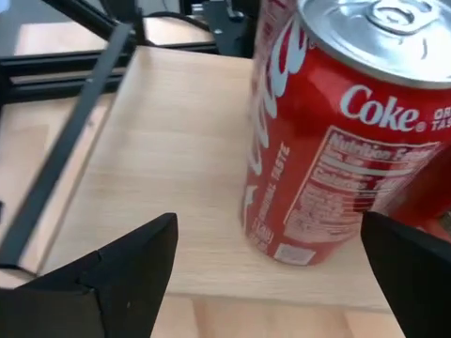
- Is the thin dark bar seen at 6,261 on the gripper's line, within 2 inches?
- Nope.
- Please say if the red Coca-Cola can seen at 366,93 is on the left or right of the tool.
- Pretty sure it's right.
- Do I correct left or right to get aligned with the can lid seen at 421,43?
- It's right for the can lid seen at 421,43.
